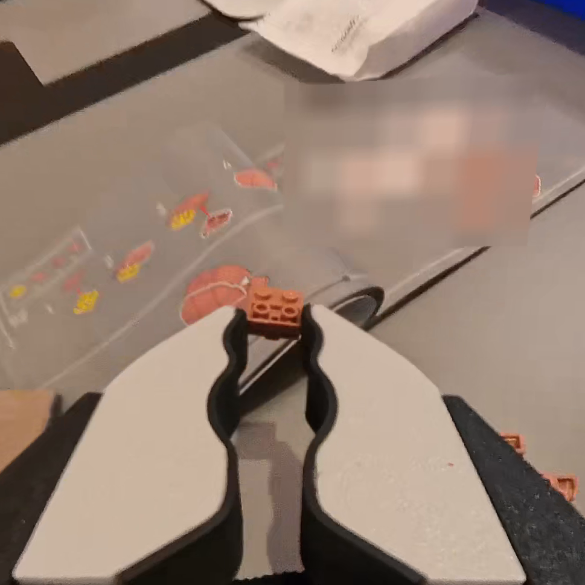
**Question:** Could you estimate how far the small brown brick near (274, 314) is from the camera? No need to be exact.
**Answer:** 5 inches

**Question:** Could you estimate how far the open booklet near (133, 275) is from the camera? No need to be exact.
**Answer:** 9 inches

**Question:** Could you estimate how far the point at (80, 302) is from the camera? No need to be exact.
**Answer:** 9 inches

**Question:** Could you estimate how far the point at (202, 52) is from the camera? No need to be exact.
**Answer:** 15 inches

